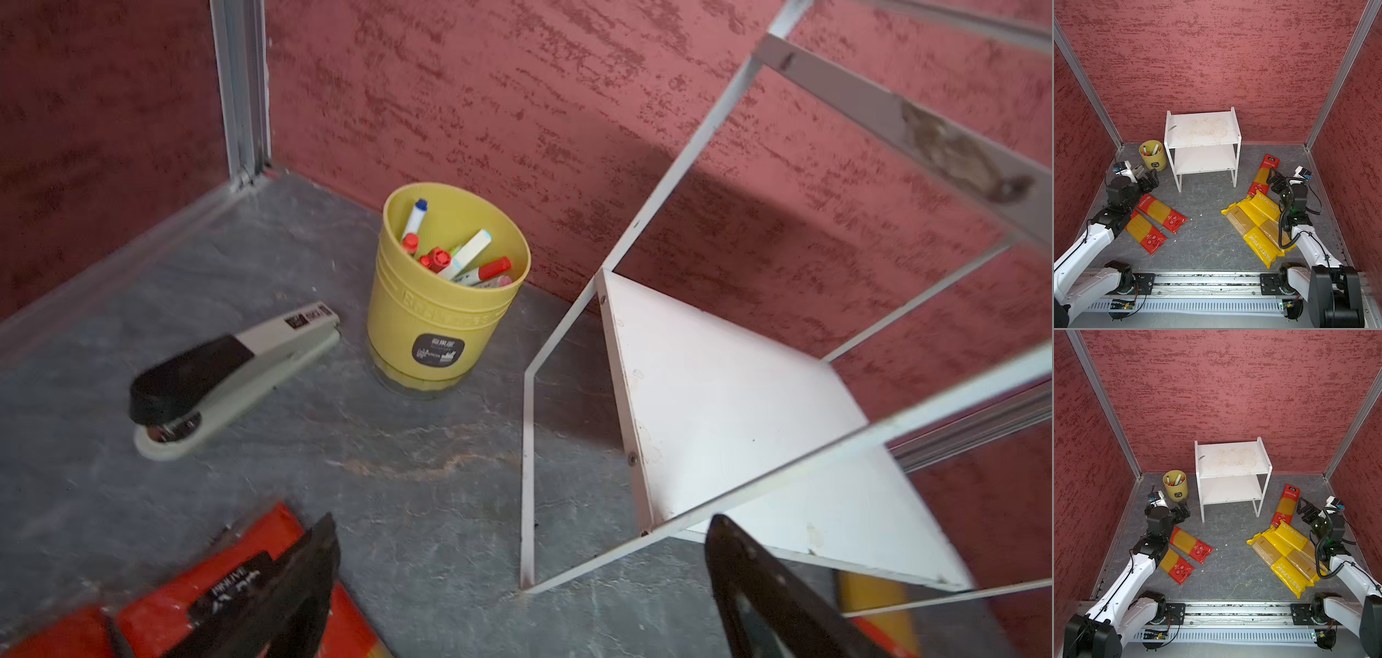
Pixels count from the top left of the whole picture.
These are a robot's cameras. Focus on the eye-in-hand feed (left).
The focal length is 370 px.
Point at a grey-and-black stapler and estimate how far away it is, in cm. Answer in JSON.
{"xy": [228, 376], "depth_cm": 25.4}
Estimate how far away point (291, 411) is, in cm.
30.4
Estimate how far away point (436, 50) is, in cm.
39.4
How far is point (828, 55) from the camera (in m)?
0.349
